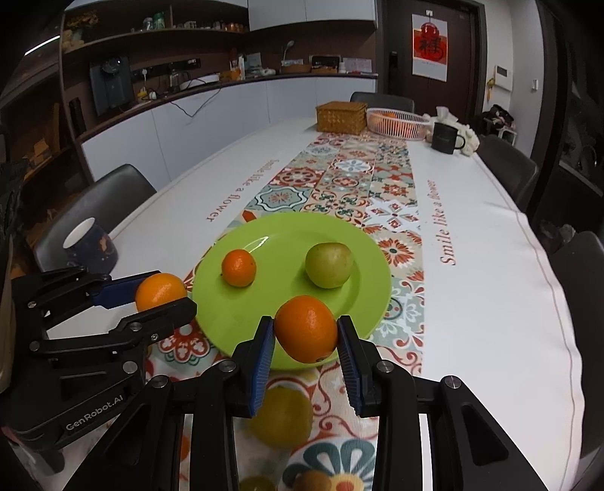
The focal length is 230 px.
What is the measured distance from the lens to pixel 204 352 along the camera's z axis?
0.205 meters

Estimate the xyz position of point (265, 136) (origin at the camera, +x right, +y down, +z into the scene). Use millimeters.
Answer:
(-143, -449, 751)

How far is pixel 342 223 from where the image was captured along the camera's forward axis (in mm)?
307

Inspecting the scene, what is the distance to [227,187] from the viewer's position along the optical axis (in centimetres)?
45.6

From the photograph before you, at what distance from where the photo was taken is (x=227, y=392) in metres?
0.064

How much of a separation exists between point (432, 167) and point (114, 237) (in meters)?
0.780

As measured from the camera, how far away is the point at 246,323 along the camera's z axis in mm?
221

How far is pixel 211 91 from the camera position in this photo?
3.408ft

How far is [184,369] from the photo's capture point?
0.625 feet

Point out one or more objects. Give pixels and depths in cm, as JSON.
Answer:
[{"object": "plate", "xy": [286, 234], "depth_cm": 31.1}]

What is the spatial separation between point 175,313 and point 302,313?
0.079 metres

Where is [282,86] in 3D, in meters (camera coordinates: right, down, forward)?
(-0.190, -1.435, 1.527)

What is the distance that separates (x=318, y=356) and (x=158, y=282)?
0.110 meters

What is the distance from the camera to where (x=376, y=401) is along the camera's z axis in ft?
0.200

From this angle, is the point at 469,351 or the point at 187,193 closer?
the point at 469,351

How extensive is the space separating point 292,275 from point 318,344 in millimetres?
171

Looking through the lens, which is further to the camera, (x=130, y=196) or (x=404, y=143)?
(x=404, y=143)

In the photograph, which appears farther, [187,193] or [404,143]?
[404,143]
